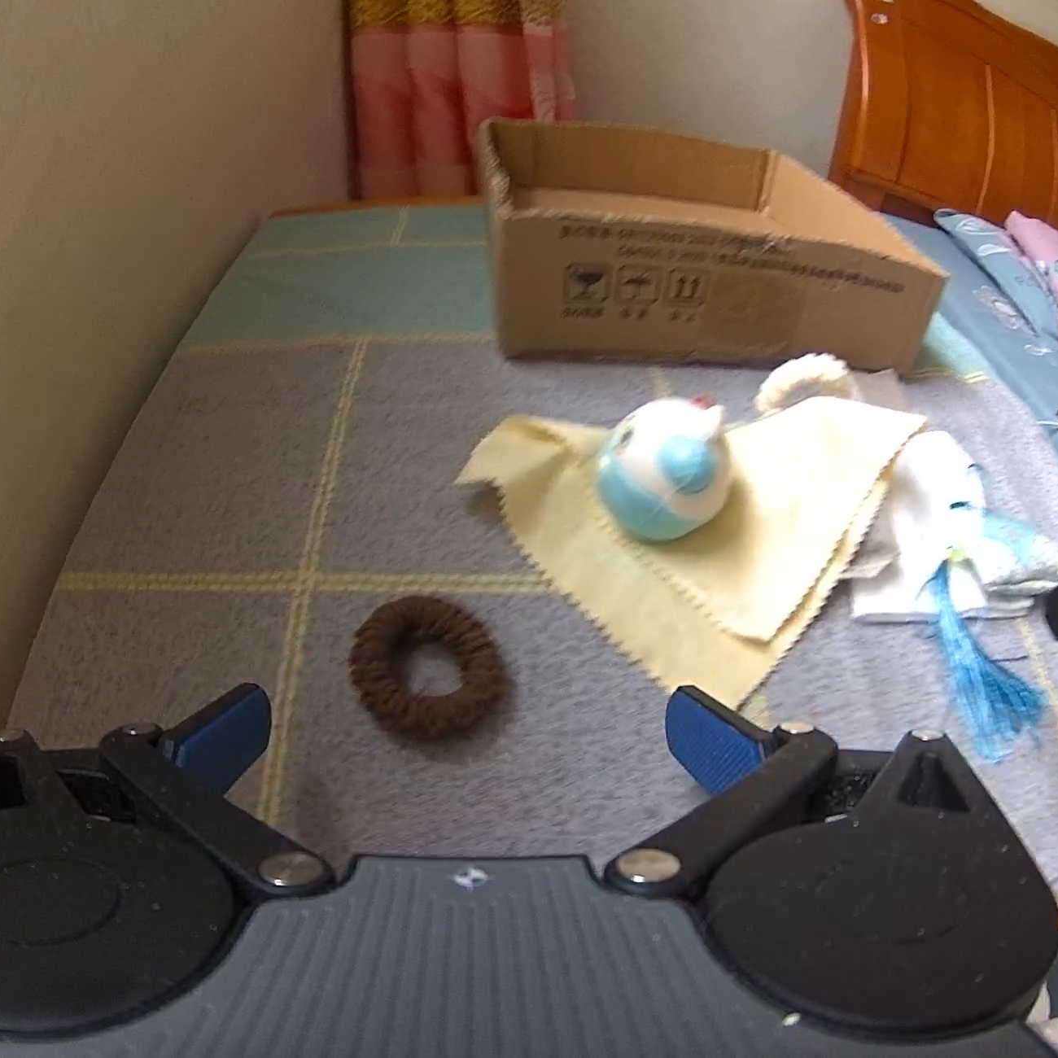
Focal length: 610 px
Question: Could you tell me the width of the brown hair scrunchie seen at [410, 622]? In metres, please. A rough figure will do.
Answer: 0.04

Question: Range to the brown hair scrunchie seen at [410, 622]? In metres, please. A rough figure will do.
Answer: 0.18

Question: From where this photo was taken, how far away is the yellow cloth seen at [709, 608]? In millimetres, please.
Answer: 191

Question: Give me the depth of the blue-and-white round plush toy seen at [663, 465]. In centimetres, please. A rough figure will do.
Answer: 18

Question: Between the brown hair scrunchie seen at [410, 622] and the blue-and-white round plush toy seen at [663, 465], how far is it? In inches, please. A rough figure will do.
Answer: 4

